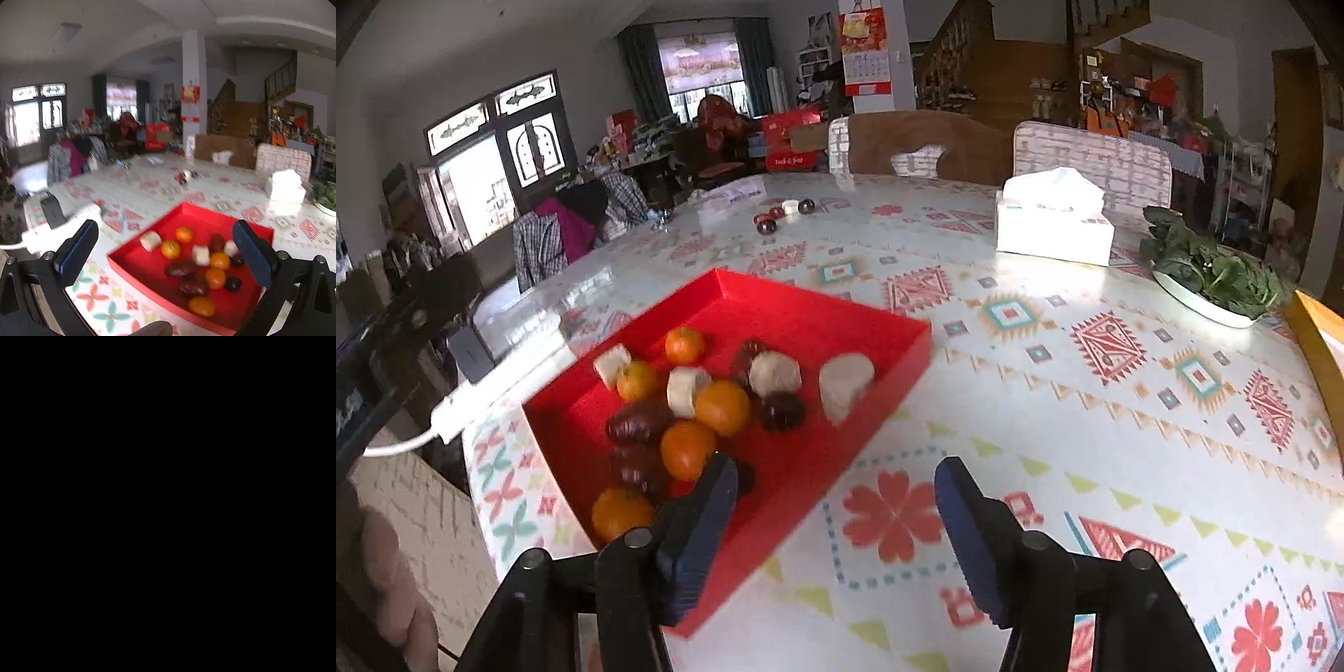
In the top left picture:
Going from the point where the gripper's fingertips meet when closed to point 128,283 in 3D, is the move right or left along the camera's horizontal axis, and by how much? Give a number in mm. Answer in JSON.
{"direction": "left", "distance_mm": 61}

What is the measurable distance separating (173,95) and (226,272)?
6.358 meters

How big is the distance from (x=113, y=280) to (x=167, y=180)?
447mm

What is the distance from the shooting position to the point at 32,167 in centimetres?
321.4

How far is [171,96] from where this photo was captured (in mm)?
5905

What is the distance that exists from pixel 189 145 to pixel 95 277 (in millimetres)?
1033

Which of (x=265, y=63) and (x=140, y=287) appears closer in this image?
(x=140, y=287)

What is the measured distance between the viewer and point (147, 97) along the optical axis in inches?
259.59

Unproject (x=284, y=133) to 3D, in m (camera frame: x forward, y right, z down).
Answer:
(2.287, 2.117, -0.656)

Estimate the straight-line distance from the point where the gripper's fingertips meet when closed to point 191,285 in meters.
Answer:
0.131

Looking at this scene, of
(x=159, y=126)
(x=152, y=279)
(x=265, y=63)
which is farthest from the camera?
(x=265, y=63)

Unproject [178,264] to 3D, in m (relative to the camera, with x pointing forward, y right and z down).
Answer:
(0.215, 0.016, 0.149)

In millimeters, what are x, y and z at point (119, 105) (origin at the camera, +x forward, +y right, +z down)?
(5610, -1843, -2408)

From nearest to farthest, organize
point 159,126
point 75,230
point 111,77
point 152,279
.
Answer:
1. point 152,279
2. point 75,230
3. point 159,126
4. point 111,77

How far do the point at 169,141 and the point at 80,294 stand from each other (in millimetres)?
2861

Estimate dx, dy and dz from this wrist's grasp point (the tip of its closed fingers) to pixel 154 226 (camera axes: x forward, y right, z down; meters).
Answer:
(0.177, -0.025, 0.079)

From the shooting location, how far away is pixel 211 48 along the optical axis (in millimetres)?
3430

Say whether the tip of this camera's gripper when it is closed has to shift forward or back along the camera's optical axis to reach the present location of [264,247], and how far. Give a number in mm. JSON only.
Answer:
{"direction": "back", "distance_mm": 63}

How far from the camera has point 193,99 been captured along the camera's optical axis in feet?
8.441

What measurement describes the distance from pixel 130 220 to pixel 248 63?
537.0cm

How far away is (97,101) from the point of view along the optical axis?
479.7 centimetres

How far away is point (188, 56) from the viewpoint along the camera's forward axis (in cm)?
236.0

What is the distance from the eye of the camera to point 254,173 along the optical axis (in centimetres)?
68.3

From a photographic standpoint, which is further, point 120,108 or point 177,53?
point 120,108

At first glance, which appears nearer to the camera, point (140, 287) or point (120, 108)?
point (140, 287)

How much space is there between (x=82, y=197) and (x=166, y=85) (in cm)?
640.7

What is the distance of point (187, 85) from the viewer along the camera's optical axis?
255.7 centimetres
